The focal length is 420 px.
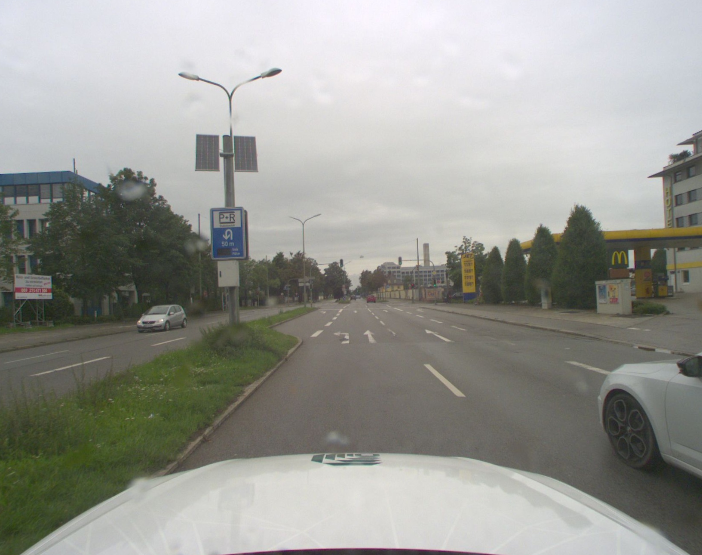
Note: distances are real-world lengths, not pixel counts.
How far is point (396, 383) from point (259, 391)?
2301mm

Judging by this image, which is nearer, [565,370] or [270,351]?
[565,370]

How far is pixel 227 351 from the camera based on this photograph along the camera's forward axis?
9.03 m

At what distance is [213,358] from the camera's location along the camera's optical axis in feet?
28.6

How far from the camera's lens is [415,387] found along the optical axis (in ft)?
22.5

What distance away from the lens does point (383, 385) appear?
7.00m

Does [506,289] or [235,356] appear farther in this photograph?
[506,289]

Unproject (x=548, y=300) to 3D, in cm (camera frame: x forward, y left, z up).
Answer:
(2698, -1259, -149)

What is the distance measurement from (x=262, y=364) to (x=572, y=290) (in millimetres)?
22265

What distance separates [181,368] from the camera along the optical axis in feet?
26.4

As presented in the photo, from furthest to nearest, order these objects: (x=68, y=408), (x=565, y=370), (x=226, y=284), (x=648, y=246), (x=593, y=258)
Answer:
(x=226, y=284) → (x=648, y=246) → (x=593, y=258) → (x=565, y=370) → (x=68, y=408)

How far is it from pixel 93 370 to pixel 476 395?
9147mm

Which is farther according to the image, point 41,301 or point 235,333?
point 41,301

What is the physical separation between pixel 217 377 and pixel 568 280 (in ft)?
77.8

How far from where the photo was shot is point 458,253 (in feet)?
177

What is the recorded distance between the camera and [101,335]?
22.9 metres

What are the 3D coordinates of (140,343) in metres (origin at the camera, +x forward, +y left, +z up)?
(16.82, 8.65, -2.71)

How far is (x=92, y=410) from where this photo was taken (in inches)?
162

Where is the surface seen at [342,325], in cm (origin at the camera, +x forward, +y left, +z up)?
(2179, 46, -250)

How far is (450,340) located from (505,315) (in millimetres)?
13036

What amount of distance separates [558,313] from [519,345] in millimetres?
12520

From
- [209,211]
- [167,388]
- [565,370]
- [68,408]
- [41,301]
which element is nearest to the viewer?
[68,408]

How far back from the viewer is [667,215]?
53213mm
